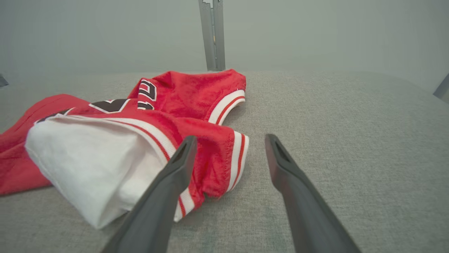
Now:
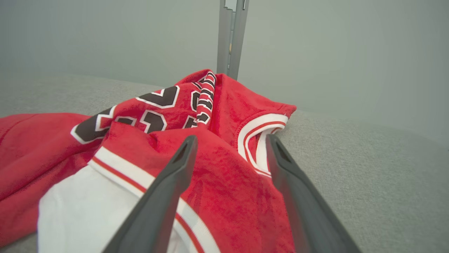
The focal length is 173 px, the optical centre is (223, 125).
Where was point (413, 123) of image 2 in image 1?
[391, 69]
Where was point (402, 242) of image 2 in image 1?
[351, 117]
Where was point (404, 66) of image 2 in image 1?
[369, 17]
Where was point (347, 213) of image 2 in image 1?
[308, 106]
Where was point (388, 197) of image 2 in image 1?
[343, 97]
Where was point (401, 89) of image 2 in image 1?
[372, 38]
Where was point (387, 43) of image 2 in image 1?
out of view
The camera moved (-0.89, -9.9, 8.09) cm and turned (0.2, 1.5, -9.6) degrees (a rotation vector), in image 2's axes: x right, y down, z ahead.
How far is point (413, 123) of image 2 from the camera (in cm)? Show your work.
Same point in image 1: (391, 69)
Lens distortion: too large to triangulate
Depth ≈ 59.2 cm
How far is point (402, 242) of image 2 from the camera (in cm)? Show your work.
Same point in image 1: (351, 117)
Lens distortion: too large to triangulate
Depth ≈ 16.2 cm
